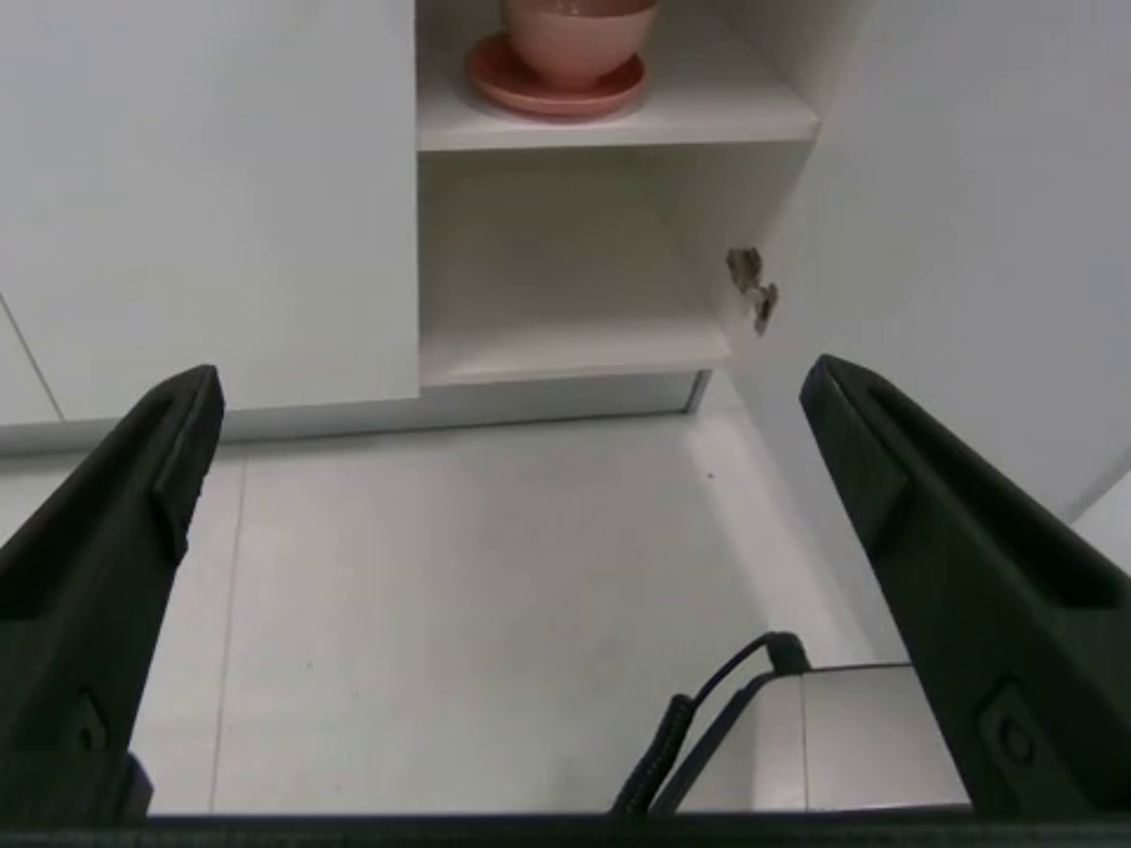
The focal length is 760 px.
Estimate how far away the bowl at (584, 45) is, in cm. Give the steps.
Real size ≈ 11.4 cm
Edge pixels: (514, 45), (642, 45)
Size in pixels = 642 - 514 = 128 px
Distance from the camera = focal length · real size / size in pixels = 760 · 11.4 / 128 = 67.7 cm
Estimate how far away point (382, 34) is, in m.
0.566
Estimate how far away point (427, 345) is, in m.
0.875
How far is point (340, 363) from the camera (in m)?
0.793
